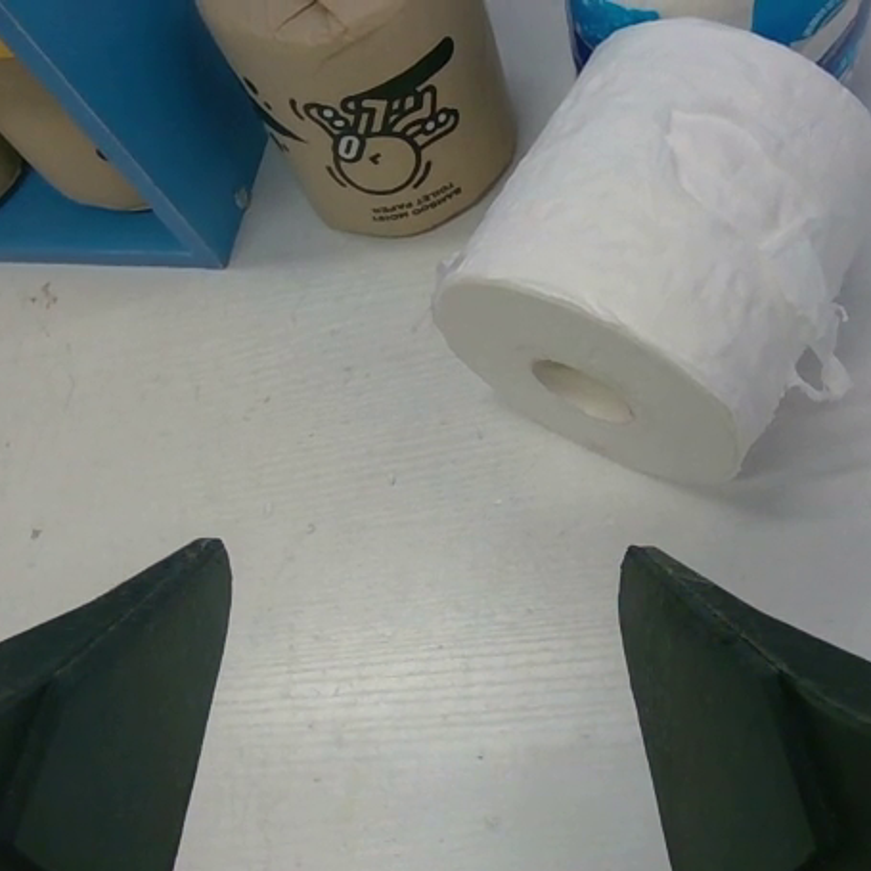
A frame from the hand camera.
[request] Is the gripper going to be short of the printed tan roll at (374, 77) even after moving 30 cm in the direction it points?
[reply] Nope.
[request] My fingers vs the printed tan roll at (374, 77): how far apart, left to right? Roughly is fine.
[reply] It comes to 2 cm left.
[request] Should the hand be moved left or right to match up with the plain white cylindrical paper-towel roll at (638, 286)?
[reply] It's right for the plain white cylindrical paper-towel roll at (638, 286).
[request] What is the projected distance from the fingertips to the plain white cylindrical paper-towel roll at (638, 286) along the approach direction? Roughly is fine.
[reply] Estimated 9 cm.
